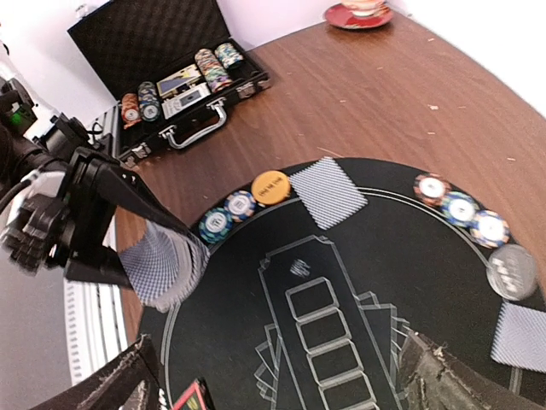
Going by depth from the camera, is the spot at pixel (x=243, y=302) the nearer one relative to the spot at pixel (x=157, y=269)? Return a boolean.
False
is the spot at pixel (x=470, y=202) further away than 68 cm from cam
Return a boolean.
False
Estimate the camera's range to the spot at pixel (x=295, y=342). Report lengths in centimetres.
26.9 cm.
Tell me the distance between the camera and the spot at pixel (x=226, y=309). Report lengths in centimetres.
30.4 cm.
From this vantage point, how far off is the spot at pixel (x=282, y=276), in centimetres?
30.9 cm.
